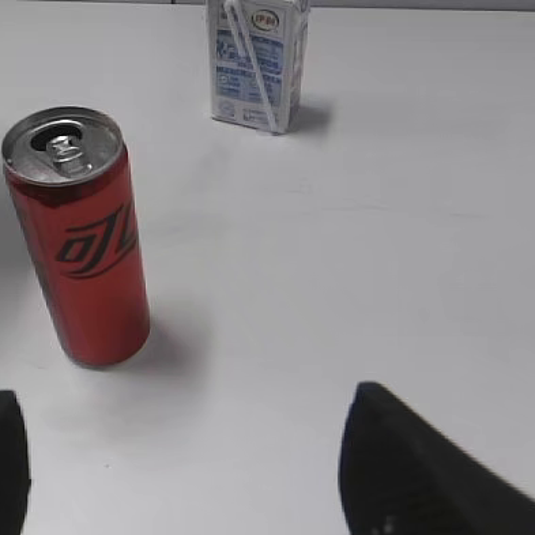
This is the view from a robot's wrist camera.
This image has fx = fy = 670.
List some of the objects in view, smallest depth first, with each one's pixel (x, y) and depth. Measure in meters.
- red soda can: [67, 170], 0.281 m
- white drink carton: [277, 30], 0.449 m

